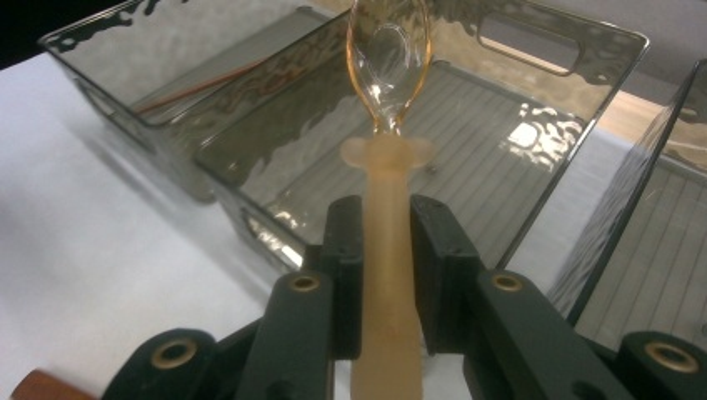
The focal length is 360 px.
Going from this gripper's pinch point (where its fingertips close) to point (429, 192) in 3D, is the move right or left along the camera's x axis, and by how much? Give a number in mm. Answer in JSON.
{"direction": "right", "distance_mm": 46}

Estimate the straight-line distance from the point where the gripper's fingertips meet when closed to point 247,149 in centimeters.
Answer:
13.2

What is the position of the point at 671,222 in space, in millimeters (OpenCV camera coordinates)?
(217, 15, 245)

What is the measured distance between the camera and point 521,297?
64 mm

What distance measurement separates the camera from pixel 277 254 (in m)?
0.204

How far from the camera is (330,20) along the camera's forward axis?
0.259m

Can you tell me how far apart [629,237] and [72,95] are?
1.557 ft

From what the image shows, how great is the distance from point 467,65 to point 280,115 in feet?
0.675

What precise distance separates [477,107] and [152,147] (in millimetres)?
257

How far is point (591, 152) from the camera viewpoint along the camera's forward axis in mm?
283

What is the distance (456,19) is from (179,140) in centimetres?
25.5

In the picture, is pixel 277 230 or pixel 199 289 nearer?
pixel 277 230

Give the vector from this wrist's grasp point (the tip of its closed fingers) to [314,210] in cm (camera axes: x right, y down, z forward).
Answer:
(-3.6, 0.1, 14.2)

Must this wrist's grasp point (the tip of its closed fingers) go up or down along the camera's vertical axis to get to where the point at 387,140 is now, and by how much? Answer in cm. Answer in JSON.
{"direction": "up", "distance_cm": 2.0}

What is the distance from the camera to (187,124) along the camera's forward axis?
210mm

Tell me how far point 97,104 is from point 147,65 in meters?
0.071

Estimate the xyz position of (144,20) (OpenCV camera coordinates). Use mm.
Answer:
(-176, -151, 304)

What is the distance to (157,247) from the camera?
243 mm

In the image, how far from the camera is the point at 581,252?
210 millimetres

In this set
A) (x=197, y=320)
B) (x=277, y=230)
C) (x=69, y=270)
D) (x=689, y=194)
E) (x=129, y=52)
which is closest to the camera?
(x=277, y=230)

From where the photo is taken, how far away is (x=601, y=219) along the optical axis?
0.677 ft

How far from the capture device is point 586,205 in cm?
25.5

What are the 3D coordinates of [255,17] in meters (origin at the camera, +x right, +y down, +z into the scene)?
(-0.104, -0.196, 0.388)

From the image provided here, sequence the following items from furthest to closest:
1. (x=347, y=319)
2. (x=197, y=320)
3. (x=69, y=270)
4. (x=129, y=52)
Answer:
(x=129, y=52), (x=69, y=270), (x=197, y=320), (x=347, y=319)

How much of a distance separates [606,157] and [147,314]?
1.123 ft

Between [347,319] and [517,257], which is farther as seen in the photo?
[517,257]
